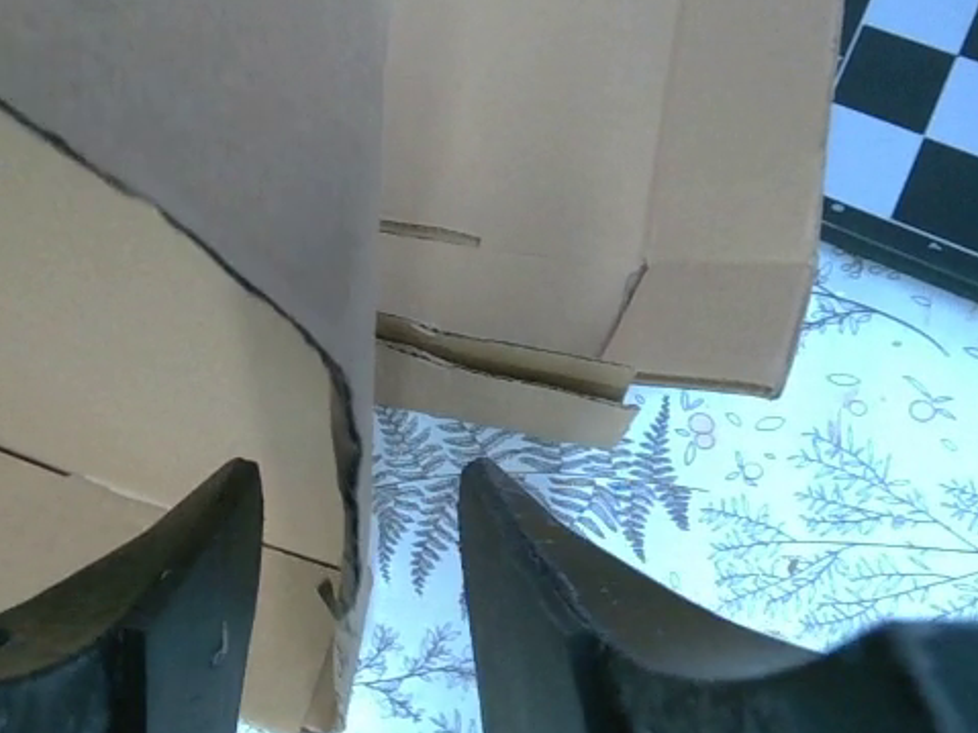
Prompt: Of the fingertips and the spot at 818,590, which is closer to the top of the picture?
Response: the fingertips

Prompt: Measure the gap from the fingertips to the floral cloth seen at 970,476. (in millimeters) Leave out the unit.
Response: 270

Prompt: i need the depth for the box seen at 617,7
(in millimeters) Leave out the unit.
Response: 355

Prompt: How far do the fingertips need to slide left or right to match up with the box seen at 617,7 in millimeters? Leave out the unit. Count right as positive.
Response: 103

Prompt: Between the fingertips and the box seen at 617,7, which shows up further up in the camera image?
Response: the box seen at 617,7

